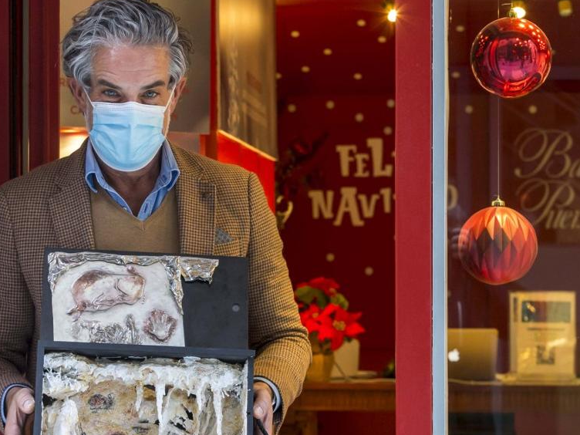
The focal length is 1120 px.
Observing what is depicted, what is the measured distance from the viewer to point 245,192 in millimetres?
2443

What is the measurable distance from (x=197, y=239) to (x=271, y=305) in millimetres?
222

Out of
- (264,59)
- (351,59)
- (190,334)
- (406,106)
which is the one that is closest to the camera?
(190,334)

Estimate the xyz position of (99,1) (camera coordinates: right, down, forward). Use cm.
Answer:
(-38, -43, 226)

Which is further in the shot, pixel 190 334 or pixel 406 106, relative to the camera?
pixel 406 106

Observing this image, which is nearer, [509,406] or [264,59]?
[509,406]

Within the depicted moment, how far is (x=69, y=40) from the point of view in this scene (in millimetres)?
2267

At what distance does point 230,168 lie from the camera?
248 cm

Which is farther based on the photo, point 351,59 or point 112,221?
point 351,59

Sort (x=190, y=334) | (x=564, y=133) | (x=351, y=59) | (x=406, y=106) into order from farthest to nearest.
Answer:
1. (x=351, y=59)
2. (x=564, y=133)
3. (x=406, y=106)
4. (x=190, y=334)

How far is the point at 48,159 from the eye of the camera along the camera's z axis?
3439mm

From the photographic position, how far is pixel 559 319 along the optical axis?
3.24 meters

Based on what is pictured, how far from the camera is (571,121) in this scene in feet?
9.70

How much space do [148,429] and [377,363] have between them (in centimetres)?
545

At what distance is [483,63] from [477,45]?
1.9 inches

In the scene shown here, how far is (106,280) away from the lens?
6.83ft

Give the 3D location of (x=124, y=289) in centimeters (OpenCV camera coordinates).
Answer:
(-31, 13, 209)

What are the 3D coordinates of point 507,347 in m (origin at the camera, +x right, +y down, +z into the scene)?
(0.59, 0.35, 3.00)

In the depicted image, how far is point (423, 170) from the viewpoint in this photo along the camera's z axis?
8.32 feet

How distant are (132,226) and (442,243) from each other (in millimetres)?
709

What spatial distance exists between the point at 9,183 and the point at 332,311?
320 cm

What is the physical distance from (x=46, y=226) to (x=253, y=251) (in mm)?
439

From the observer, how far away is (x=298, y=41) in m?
7.33
